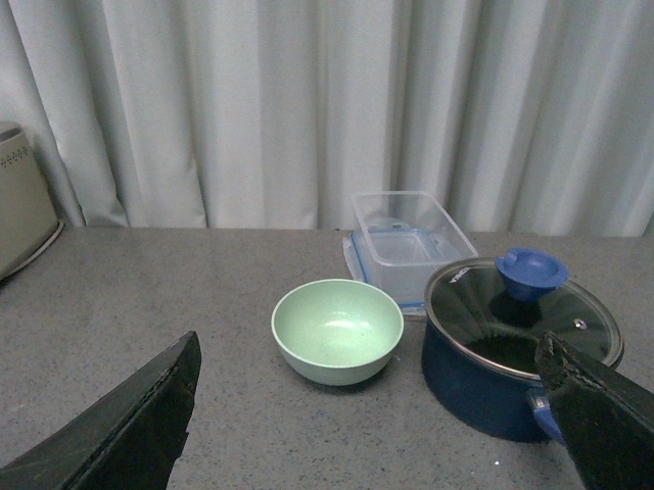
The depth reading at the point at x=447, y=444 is 36.1 cm.
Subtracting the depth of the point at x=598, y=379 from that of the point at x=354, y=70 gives 50.5 cm.
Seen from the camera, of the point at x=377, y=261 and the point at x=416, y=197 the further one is the point at x=416, y=197.
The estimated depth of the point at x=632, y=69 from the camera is 58.1 cm.
